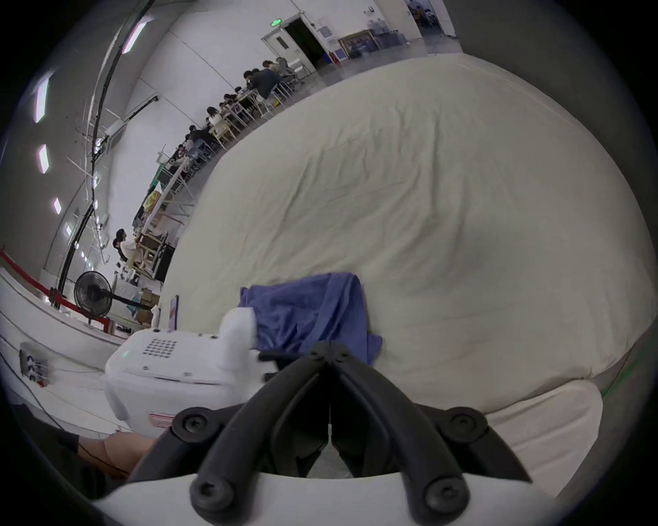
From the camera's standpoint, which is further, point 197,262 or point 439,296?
point 197,262

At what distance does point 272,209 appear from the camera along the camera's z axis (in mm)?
518

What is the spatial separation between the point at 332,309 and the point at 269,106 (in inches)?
207.35

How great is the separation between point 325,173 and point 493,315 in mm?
460

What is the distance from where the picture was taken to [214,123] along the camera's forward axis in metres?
3.650

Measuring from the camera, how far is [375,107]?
50.0 cm

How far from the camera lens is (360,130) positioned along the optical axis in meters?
0.475

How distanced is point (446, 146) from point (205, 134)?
20.831ft

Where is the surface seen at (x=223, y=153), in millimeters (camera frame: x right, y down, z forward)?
(-2674, -2791, 3983)

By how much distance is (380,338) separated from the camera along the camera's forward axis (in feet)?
0.816

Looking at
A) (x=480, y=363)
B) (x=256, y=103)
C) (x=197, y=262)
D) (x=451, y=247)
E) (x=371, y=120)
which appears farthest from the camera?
(x=256, y=103)

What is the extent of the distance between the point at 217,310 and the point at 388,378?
1.519 feet

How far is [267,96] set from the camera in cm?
322.3

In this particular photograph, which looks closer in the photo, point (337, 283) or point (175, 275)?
point (337, 283)

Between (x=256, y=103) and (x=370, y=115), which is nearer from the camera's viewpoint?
(x=370, y=115)

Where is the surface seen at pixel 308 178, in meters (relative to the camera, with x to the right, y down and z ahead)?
(-0.053, -0.227, 0.490)

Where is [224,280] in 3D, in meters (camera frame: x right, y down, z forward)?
(-0.302, 0.049, 0.512)

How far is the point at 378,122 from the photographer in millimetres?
457

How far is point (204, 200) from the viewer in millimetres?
1019

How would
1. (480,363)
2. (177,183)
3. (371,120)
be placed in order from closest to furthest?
(480,363) < (371,120) < (177,183)

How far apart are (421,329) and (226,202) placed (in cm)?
85.1

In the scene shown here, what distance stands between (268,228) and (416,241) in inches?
14.32

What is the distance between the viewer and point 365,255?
0.319 metres
